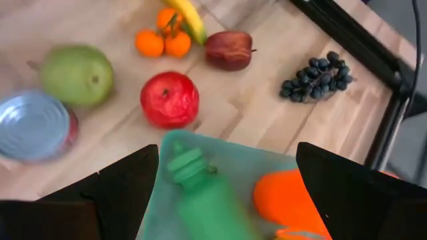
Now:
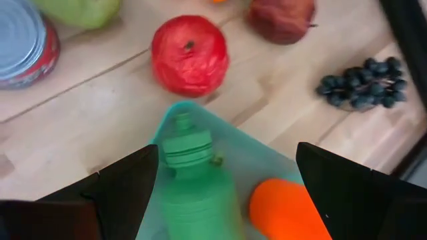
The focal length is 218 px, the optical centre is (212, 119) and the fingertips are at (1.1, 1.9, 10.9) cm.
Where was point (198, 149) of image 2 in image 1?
[193, 162]
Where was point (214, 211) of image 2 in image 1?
[219, 206]
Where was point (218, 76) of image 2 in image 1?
[193, 106]
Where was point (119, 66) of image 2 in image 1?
[123, 123]
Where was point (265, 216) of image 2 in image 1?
[267, 203]
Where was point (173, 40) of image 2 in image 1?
[153, 92]
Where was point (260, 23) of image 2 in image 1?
[215, 61]
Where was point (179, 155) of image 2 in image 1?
[180, 171]
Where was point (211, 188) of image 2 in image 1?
[213, 190]
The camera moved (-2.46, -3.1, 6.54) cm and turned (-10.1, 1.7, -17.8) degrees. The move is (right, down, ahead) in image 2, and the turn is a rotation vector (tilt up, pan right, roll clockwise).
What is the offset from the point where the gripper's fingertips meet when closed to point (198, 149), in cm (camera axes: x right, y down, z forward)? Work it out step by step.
In image 1: (193, 162)
Lens distortion: small
With the camera's turn undone = (193, 162) rotated by (10.1, -1.7, 17.8) degrees = (181, 115)
Parallax in y = 115 − 149 = -34 px
Pixels from centre = 115 − 119 = -4 px
Depth = (focal length × move down − pixels from centre × move ahead) ÷ parallax = (218 × (-3.1) − (-4) × 6.54) ÷ (-34) = (-675.8 − (-26.16)) ÷ (-34) = -649.64 ÷ (-34) = 19.1 cm
Right of the camera = (x − centre x) × depth ÷ focal length = (198 − 212) × 19.1 ÷ 218 = -1.2 cm
Down from the camera = (y − centre y) × depth ÷ focal length = (149 − 119) × 19.1 ÷ 218 = 2.6 cm
From the fingertips = (right, down, depth) − fingertips = (-1.2, 2.6, 19.1) − (1.1, 1.9, 10.9) = (-2.3, 0.7, 8.2) cm
Would closing now pinch that exact spot? no
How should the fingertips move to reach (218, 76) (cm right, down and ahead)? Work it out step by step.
In image 1: (193, 106)
Lens distortion: small
With the camera's turn undone = (193, 106) rotated by (10.1, -1.7, 17.8) degrees = (197, 61)
Parallax in x = 197 − 218 = -21 px
Pixels from centre = 197 − 212 = -15 px
Depth = (focal length × move right − pixels from centre × move ahead) ÷ parallax = (218 × (-2.46) − (-15) × 6.54) ÷ (-21) = (-536.28 − (-98.1)) ÷ (-21) = -438.18 ÷ (-21) = 20.9 cm
Right of the camera = (x − centre x) × depth ÷ focal length = (218 − 212) × 20.9 ÷ 218 = 0.6 cm
Down from the camera = (y − centre y) × depth ÷ focal length = (76 − 119) × 20.9 ÷ 218 = -4.1 cm
From the fingertips = (right, down, depth) − fingertips = (0.6, -4.1, 20.9) − (1.1, 1.9, 10.9) = (-0.5, -6.0, 10.0) cm
Would closing now pinch that exact spot? no
